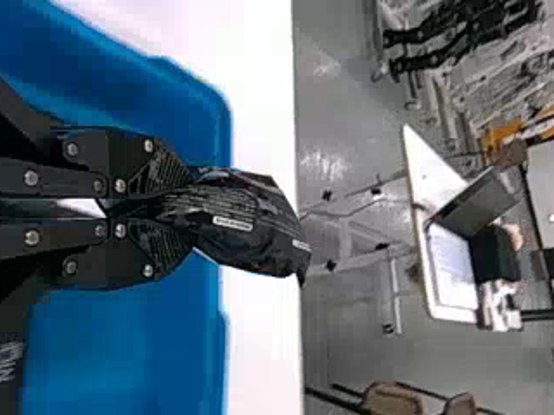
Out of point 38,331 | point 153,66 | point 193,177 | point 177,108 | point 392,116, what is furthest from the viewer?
point 392,116

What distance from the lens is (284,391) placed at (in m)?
0.427

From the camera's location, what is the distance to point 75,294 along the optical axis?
0.292 metres

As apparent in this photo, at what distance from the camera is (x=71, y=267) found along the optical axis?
0.442 feet

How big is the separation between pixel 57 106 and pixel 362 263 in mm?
1057

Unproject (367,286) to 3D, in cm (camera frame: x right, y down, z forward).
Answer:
(52.2, 45.1, 211.5)

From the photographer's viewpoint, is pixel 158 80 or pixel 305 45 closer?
pixel 158 80

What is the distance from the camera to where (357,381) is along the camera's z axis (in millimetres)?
1814

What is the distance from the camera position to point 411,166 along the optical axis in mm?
1102

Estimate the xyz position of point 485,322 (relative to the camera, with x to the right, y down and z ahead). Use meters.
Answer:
(0.744, 0.412, 1.274)

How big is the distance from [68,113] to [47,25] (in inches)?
3.00

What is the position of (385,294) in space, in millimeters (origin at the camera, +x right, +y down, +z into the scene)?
(662, 534, 2245)

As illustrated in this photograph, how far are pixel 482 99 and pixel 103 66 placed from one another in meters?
5.399

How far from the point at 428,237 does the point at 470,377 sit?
2.700 m

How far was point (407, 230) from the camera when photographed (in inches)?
109.90

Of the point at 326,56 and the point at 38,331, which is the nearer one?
the point at 38,331

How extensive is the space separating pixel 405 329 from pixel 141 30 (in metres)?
2.380

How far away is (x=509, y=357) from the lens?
4254 mm

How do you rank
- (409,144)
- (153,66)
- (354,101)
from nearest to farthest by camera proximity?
(153,66), (409,144), (354,101)

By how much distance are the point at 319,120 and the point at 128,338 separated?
6.511 ft

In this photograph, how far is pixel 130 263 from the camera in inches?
6.16

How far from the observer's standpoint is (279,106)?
0.556m

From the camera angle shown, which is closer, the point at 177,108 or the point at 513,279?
the point at 177,108
